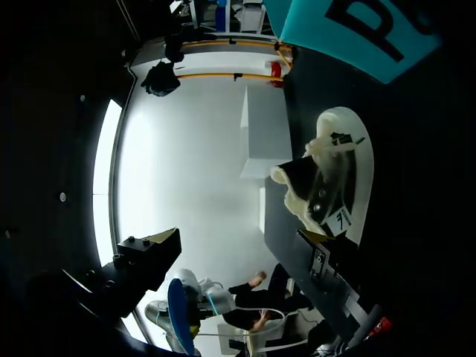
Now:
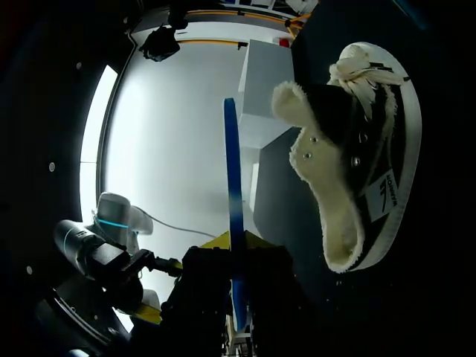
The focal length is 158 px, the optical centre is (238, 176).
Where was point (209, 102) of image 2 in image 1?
[212, 134]
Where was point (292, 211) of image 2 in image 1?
[294, 232]
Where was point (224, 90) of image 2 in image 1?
[226, 121]
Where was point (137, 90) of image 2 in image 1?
[142, 122]
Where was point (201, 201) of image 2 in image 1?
[212, 229]
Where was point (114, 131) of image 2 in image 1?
[123, 163]
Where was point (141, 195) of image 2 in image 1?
[154, 225]
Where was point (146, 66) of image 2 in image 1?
[148, 99]
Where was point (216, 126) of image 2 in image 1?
[221, 156]
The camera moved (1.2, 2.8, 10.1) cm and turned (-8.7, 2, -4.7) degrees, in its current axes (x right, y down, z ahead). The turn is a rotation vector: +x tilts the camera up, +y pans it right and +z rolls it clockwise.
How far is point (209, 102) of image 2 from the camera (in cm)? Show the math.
Match in image 1: (212, 134)
Lens distortion: too large to triangulate
Estimated depth ≈ 155.1 cm
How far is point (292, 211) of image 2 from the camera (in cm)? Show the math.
Match in image 1: (294, 232)
Lens distortion: too large to triangulate
Estimated depth ≈ 35.2 cm
